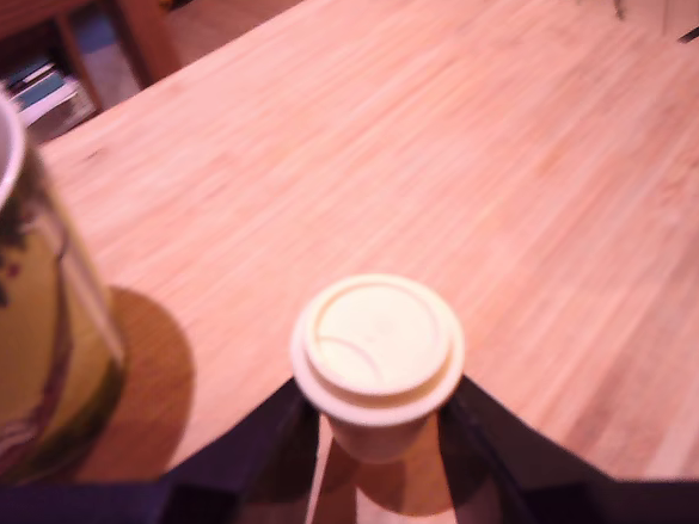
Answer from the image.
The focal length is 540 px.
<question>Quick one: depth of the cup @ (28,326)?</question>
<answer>It's 11.0 cm away.</answer>
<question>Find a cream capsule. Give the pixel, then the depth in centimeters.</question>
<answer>(378,351), 9.2 cm</answer>
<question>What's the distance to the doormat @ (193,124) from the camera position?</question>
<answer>I don't see a doormat.</answer>
